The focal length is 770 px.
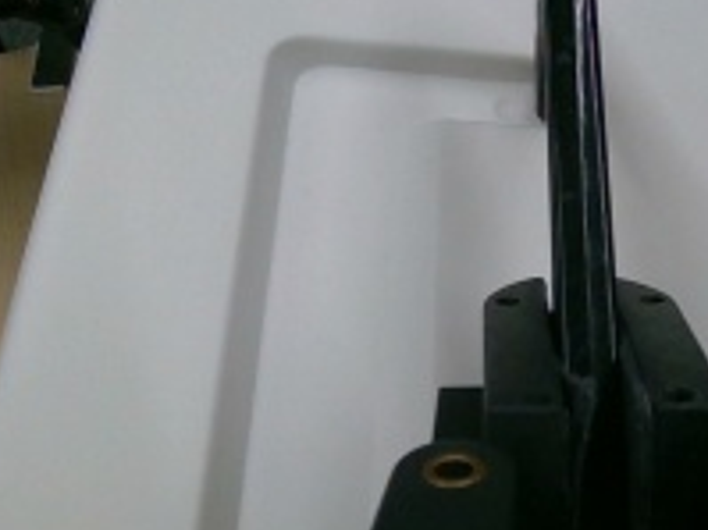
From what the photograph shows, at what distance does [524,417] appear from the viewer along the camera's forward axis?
0.07m

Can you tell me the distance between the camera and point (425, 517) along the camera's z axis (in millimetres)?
64

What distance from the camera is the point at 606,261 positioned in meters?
0.09

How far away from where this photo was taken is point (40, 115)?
1.639 feet

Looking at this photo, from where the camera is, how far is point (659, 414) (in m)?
0.07

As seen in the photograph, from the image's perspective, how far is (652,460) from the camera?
0.232ft

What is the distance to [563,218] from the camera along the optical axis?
9.5cm

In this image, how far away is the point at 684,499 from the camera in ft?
0.23
